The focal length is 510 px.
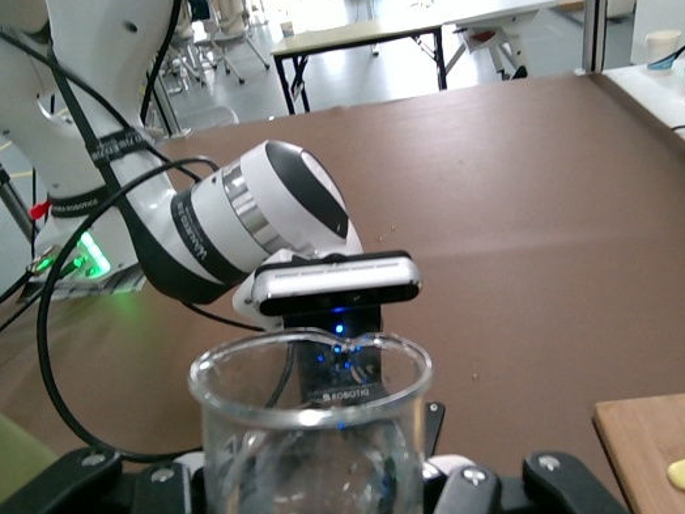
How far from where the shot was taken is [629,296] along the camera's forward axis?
0.58 m

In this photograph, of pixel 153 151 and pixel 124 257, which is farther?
pixel 124 257

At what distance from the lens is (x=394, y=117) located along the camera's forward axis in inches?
49.20

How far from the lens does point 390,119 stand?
123.8cm

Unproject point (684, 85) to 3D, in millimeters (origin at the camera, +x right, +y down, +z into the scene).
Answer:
(759, -380, 1066)

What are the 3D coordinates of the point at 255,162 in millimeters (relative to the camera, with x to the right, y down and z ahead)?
(-60, -65, 352)

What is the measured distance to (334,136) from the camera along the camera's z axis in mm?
1214

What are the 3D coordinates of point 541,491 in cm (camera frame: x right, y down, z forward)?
(4.3, 5.0, 10.7)

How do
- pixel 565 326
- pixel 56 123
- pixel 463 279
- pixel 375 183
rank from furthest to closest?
pixel 375 183, pixel 56 123, pixel 463 279, pixel 565 326

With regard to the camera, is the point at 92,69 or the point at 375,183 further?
the point at 375,183

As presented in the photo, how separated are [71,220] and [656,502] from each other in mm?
838

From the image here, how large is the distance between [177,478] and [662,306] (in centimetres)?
59.9

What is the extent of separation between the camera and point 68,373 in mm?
680

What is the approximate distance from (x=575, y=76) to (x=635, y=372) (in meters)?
1.00

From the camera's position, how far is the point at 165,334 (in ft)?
2.32

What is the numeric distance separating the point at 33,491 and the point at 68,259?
2.691 ft

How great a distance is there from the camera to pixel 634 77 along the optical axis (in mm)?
1160

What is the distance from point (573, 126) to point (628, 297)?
547 mm

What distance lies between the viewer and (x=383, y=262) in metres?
0.28

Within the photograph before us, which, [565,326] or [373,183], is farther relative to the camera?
[373,183]

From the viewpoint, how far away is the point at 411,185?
92.7cm

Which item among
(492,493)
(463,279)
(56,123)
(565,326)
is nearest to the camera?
(492,493)

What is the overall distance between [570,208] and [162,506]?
77.3 centimetres
